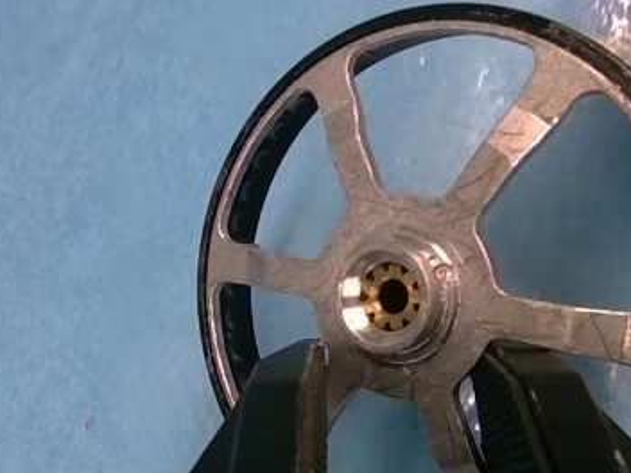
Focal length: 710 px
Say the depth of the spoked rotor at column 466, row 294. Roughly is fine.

9 cm

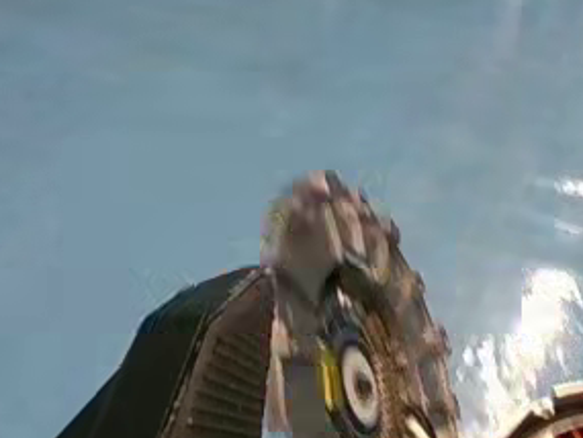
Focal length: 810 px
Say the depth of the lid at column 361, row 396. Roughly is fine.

17 cm

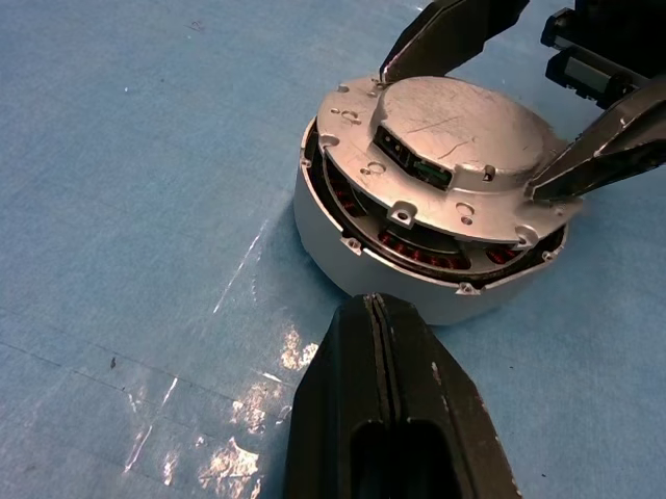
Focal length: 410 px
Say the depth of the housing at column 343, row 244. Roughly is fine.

11 cm

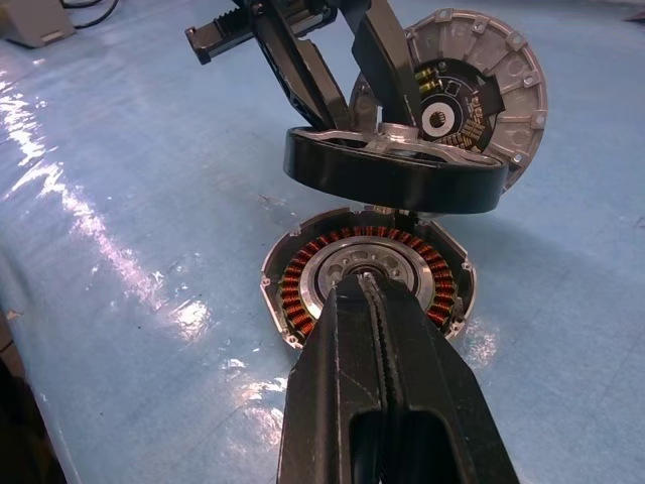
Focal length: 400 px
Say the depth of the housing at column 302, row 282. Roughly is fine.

19 cm

